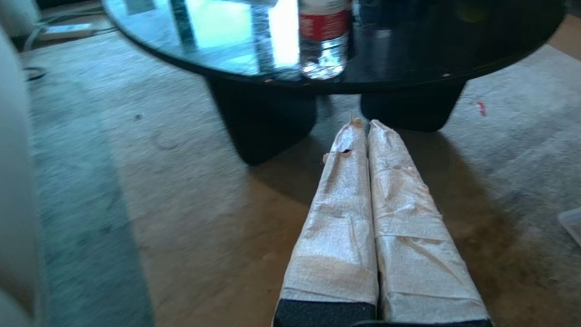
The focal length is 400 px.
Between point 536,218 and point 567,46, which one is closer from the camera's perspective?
point 536,218

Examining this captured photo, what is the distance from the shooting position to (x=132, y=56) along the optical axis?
4.810 feet

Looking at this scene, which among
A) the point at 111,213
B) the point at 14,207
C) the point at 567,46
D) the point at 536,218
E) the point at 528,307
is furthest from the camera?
the point at 567,46

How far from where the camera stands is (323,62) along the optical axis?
1.682ft

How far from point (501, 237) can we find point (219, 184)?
0.676 meters

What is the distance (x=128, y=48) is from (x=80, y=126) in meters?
0.442

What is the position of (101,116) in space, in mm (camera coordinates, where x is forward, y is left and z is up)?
(1233, 563, 142)

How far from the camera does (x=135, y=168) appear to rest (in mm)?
1067

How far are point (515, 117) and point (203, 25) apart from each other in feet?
3.073

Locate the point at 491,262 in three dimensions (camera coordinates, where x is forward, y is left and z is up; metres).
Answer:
(0.804, -0.429, -0.212)

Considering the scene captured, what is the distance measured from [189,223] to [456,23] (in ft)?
2.286

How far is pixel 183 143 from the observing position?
1.119m

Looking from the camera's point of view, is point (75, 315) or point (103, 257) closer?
point (75, 315)

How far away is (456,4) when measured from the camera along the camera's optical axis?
0.688m

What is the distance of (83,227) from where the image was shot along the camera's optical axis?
0.943 meters

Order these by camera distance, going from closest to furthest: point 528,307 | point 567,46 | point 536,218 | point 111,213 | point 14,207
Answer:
point 14,207
point 528,307
point 536,218
point 111,213
point 567,46

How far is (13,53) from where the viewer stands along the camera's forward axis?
1041 millimetres

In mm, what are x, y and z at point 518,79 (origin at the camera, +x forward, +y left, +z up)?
(1247, -767, 281)

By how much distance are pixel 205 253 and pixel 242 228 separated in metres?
0.096

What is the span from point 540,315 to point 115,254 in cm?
88.1

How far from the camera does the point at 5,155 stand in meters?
0.700

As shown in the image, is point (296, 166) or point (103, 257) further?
point (296, 166)

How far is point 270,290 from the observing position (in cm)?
80.0
